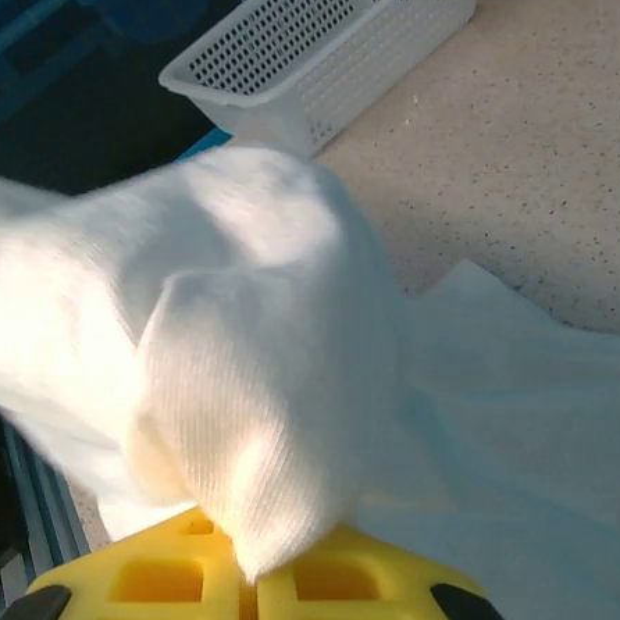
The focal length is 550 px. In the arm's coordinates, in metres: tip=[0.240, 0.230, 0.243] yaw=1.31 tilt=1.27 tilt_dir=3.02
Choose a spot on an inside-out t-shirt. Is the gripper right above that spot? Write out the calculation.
Inside-out t-shirt: pixel (210, 348)
Where the gripper would land: (247, 527)
Error right in the image: about 0.011 m (as if seen from straight overhead; perspective puts the point's pixel left of the landing spot)
Error up in the image: about 0.009 m
Image right, in the arm's axes = (cos(yaw), sin(yaw)) = (cos(1.31), sin(1.31)) = (0.258, 0.966)
Image up, in the arm's axes = (-sin(yaw), cos(yaw)) = (-0.966, 0.258)
Move = error right * image right + error up * image up = 0.011 * (0.258, 0.966) + 0.009 * (-0.966, 0.258) = (-0.006, 0.013) m
New position = tip + move = (0.240, 0.230) + (-0.006, 0.013) = (0.234, 0.243) m
Distance to move = sqrt((-0.006)^2 + 0.013^2) = 0.014 m
Lined up (within 0.02 m)? 0.014 < 0.02, so yes
